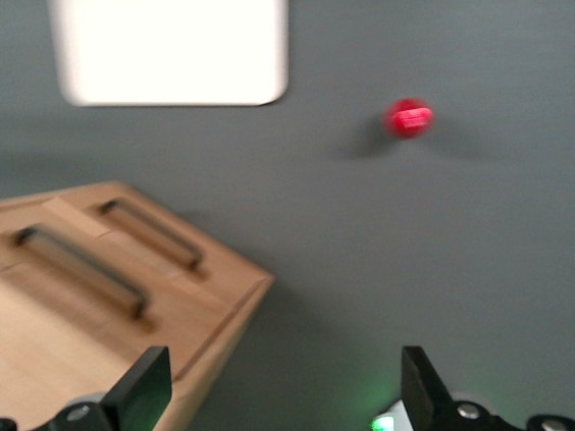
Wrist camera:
Query: What depth does the camera see point (169,86) at?
[A] 663 millimeters
[B] 319 millimeters
[C] 1376 millimeters
[D] 154 millimeters
Result: A
Query: Quick check: how far is point (62,184) from point (169,86)?
[A] 173 millimeters
[B] 291 millimeters
[C] 61 millimeters
[D] 102 millimeters
Result: B
Query: How far back from the lens is point (62,184)?
[A] 754 millimeters
[B] 507 millimeters
Result: A
Query: Would you say point (338,86) is behind point (84,166), depth-wise, from the camera's view?
[A] No
[B] Yes
Result: A
